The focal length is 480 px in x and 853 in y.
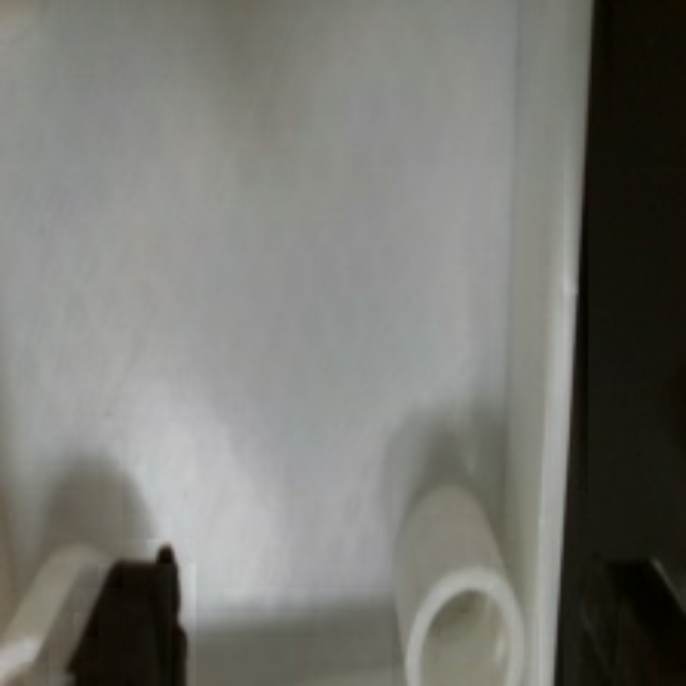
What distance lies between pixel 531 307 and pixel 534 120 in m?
0.028

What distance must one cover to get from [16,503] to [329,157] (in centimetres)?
10.9

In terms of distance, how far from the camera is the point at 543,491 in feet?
0.422

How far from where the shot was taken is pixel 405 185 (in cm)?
13.6

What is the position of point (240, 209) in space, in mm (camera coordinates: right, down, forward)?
(-30, -20, 134)

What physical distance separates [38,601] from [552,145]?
0.494 ft

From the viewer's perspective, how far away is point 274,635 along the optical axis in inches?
6.26

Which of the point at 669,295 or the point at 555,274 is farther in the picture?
the point at 669,295

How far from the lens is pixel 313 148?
132 mm

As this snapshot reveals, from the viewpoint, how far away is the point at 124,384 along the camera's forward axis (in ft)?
0.459

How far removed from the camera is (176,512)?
0.487ft

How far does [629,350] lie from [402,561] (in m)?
0.080

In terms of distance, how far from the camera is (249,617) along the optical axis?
0.515ft

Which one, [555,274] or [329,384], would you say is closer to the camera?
[555,274]

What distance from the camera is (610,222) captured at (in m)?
0.144

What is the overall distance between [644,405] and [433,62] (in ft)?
0.309

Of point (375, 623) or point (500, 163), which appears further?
point (375, 623)

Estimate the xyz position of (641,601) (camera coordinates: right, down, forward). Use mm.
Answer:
(44, 22, 73)

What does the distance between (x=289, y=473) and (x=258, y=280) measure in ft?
0.116

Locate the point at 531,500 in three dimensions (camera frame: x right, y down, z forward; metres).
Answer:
(0.051, 0.026, 0.136)

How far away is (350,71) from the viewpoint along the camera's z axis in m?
0.129
